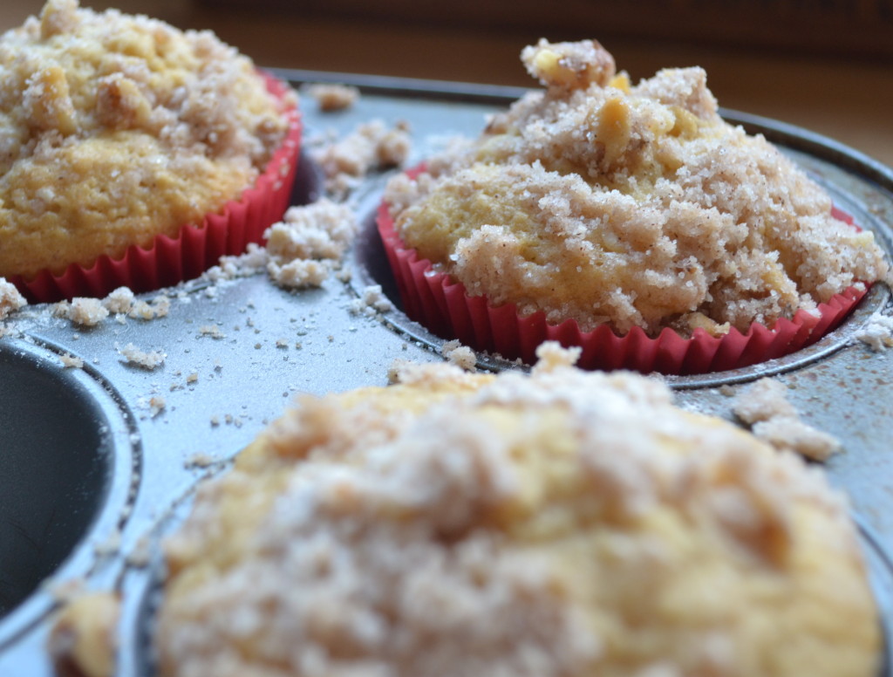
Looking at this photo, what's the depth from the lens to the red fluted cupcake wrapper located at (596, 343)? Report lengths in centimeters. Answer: Depth: 17.6 centimeters.
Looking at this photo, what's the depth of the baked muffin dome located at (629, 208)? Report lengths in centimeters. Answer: Depth: 17.7 centimeters.
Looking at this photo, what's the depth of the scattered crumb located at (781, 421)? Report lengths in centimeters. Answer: Depth: 16.3 centimeters.
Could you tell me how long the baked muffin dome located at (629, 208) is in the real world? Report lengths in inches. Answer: About 2.8 inches, I think.
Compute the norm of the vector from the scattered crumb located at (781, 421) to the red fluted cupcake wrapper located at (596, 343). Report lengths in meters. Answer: I get 0.028 meters.
